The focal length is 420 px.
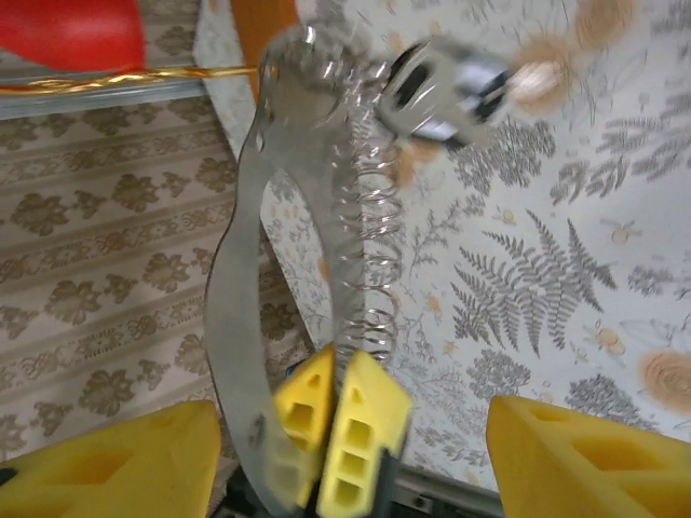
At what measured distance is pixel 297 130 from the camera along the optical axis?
113 mm

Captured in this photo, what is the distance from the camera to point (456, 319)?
1.231 feet

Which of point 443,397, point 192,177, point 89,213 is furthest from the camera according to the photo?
point 192,177

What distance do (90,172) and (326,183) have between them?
681 mm

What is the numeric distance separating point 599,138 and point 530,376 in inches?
7.22

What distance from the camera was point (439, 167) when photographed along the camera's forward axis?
13.15 inches

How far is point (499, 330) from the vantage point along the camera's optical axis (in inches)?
13.29

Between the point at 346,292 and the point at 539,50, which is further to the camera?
the point at 539,50

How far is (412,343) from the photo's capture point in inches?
17.41

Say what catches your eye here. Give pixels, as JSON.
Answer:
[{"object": "keyring", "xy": [244, 280]}]

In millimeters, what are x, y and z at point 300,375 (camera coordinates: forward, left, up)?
(174, 20, -48)

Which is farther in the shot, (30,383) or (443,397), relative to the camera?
(30,383)

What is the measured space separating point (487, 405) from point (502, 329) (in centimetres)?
8.7

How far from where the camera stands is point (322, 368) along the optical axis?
0.561 feet

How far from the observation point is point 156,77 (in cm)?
39.2

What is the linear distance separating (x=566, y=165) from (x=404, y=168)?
14.5 centimetres

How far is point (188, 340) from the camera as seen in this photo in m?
0.670

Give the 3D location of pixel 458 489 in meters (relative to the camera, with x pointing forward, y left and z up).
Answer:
(0.463, -0.122, -0.256)
